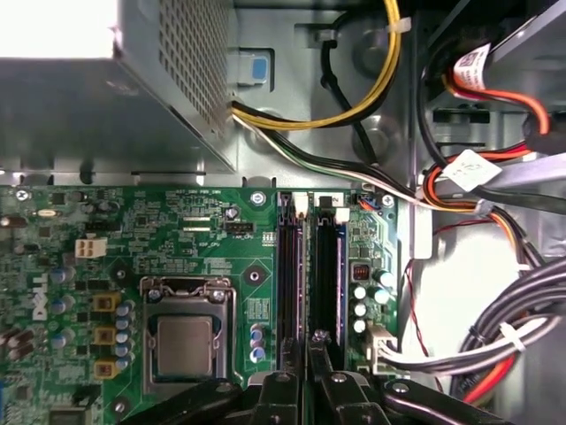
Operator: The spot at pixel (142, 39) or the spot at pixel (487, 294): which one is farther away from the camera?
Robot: The spot at pixel (487, 294)
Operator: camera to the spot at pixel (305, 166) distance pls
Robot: Approx. 193 mm
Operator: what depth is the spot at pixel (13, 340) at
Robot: Approx. 187 mm
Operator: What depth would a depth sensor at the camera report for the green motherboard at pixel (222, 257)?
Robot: Approx. 198 mm
